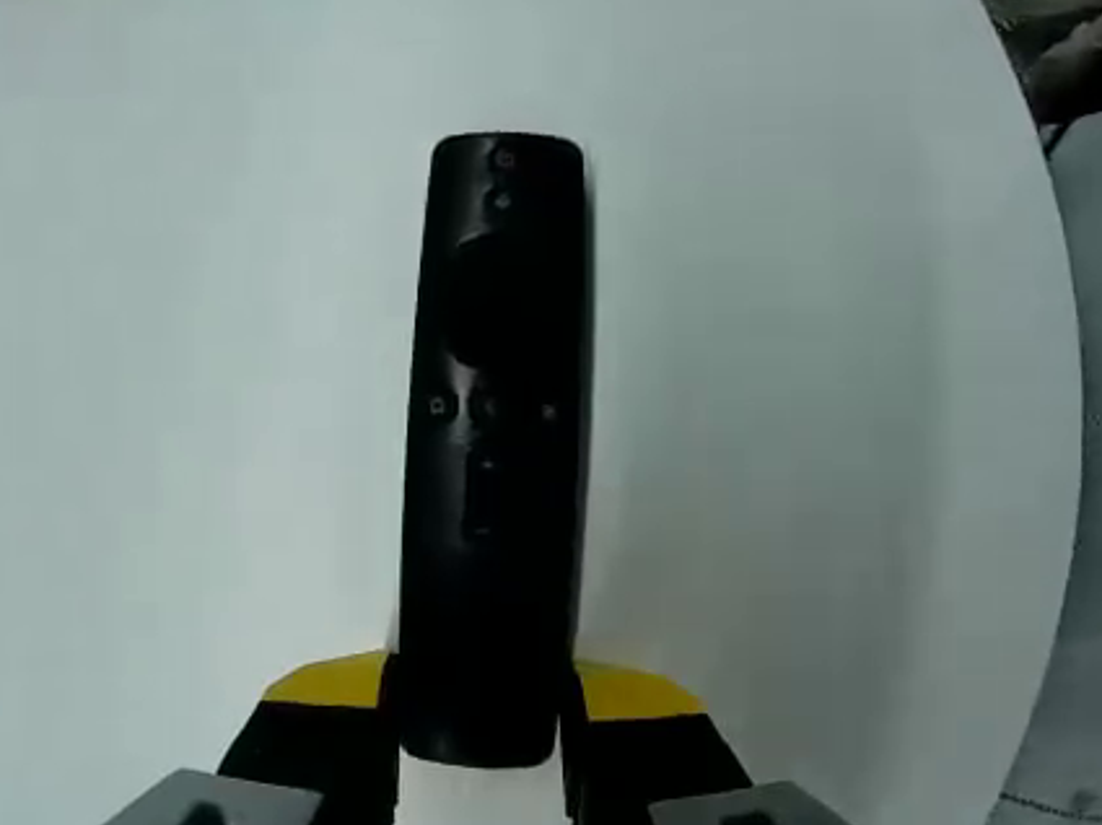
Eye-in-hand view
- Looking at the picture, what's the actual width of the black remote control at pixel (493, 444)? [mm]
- about 37 mm
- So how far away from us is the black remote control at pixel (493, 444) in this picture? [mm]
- about 107 mm
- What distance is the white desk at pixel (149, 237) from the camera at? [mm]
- about 139 mm
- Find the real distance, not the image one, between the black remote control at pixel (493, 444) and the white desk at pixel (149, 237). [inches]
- about 4.8 in
